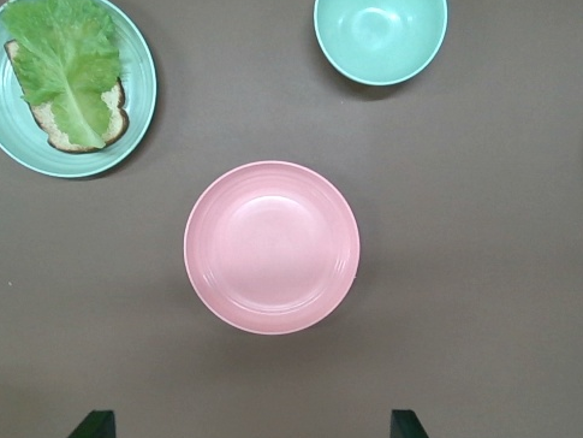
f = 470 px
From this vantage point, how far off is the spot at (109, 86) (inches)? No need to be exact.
Approx. 20 inches
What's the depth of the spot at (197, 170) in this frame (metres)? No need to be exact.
Approx. 0.54 metres
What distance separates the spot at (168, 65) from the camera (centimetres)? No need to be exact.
Approx. 53 centimetres
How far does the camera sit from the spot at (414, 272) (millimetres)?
Approx. 553 millimetres
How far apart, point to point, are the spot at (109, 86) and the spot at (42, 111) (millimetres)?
Approx. 79 millimetres
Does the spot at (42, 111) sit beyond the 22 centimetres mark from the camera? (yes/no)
Yes
